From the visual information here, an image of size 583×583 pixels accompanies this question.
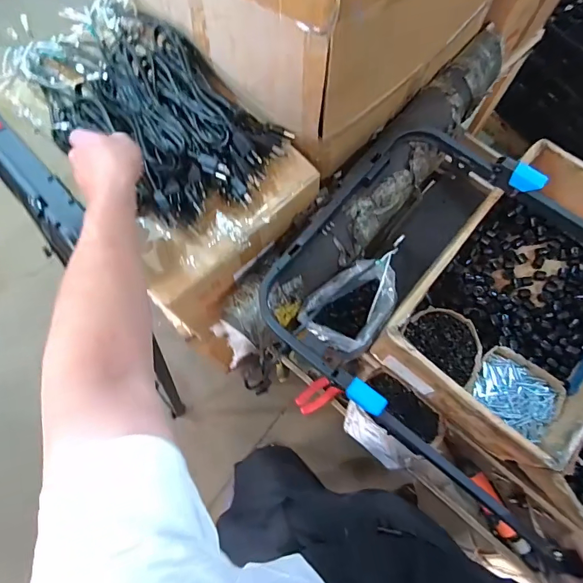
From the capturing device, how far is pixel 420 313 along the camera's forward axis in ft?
2.67

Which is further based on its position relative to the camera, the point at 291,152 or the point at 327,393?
the point at 327,393

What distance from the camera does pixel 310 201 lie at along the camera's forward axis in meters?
0.74

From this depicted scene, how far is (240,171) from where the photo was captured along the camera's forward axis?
66.9cm

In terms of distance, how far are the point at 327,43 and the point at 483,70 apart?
1.735 feet

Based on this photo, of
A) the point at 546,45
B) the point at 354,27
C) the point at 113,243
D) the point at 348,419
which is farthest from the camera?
the point at 546,45

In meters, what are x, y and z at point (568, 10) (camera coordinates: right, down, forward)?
(0.974, -0.986, 1.433)

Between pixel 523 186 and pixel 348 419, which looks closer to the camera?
pixel 523 186

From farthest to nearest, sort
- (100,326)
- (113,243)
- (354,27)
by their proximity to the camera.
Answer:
(354,27), (113,243), (100,326)

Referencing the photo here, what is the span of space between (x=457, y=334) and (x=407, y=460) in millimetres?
257

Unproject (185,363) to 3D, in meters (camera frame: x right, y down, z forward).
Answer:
(-0.391, 0.270, 1.541)

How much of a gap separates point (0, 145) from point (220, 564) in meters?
0.62

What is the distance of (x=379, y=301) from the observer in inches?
29.93

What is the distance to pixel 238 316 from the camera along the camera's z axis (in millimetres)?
696

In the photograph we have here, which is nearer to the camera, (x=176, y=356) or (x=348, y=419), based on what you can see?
(x=348, y=419)

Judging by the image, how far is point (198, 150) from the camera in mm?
668

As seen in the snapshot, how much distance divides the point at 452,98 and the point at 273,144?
42.6cm

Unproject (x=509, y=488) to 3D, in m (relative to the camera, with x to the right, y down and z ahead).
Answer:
(0.433, 0.392, 0.809)

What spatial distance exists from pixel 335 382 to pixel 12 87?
2.531 feet

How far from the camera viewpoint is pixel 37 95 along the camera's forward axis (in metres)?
0.75

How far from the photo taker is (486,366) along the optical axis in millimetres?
778

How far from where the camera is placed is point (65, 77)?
30.26 inches

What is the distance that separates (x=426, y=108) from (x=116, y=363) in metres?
0.78
